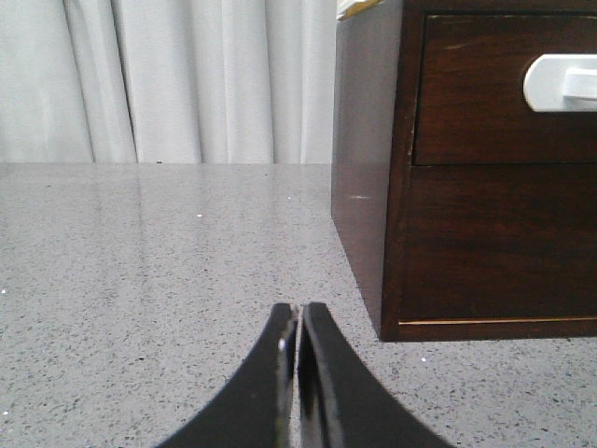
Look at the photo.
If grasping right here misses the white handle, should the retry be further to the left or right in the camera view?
right
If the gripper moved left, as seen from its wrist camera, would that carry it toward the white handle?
no
